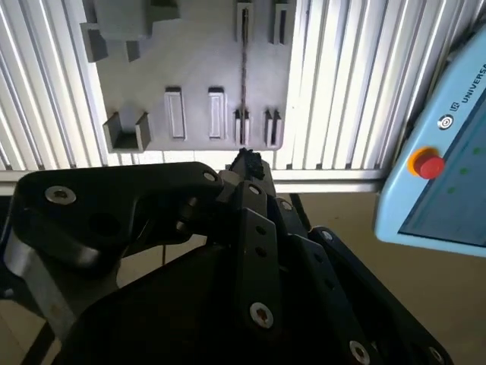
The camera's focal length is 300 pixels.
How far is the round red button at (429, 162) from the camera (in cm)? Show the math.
Real size: about 2.9 cm
Edge pixels: (429, 153), (429, 179)
Size in pixels = 179 - 153 = 26 px
Distance = focal length * real size / size in pixels = 300 * 2.9 / 26 = 33.5 cm
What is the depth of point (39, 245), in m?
0.07
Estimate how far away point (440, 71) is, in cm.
33.9
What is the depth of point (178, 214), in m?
0.10
